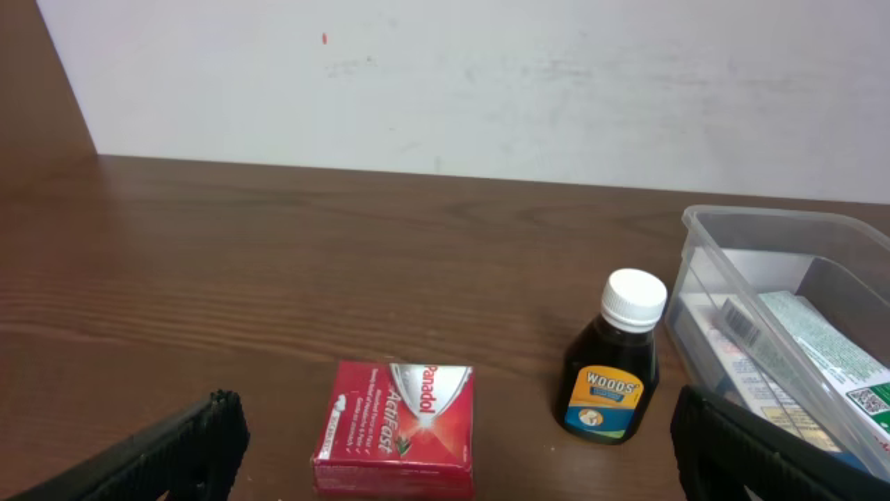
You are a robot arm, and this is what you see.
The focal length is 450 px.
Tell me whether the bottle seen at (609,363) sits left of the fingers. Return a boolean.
False
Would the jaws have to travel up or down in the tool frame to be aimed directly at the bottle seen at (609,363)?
Down
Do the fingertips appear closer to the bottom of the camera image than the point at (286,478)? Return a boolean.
False
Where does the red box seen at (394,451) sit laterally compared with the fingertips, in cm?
Left: 2.8 centimeters
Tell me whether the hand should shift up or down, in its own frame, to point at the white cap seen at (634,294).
Down
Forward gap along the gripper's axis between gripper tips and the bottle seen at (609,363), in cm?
12.3 centimeters
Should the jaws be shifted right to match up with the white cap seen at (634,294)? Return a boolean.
True
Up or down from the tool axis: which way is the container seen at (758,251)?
Down
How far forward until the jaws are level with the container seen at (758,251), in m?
0.242 meters
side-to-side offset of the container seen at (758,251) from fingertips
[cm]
Right: 24.0 centimeters
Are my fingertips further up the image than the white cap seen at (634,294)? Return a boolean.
False
